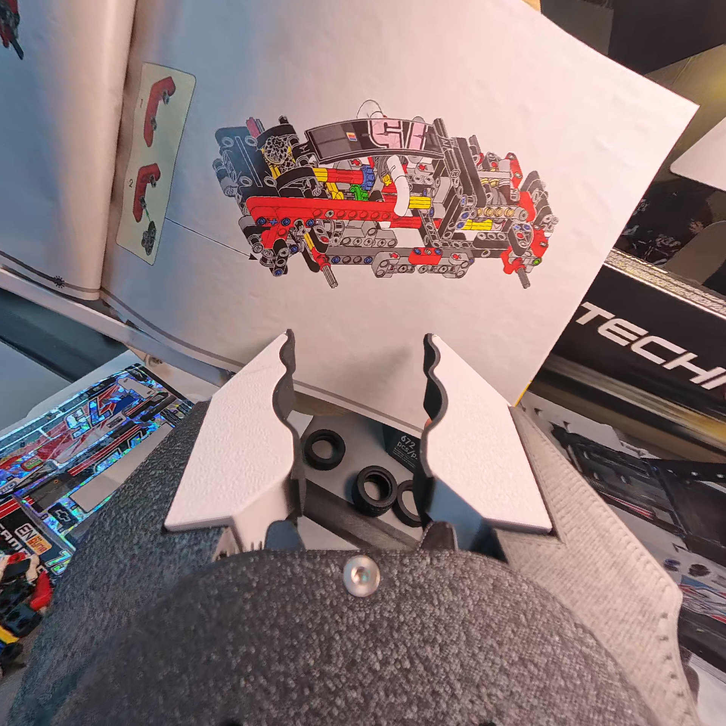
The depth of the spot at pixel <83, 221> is 15 centimetres.
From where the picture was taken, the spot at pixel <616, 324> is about 18 centimetres away.
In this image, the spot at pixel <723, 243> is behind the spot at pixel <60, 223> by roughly 102 centimetres.
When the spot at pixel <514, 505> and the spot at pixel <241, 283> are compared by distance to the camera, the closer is the spot at pixel <514, 505>.
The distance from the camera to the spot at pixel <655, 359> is 17 centimetres.
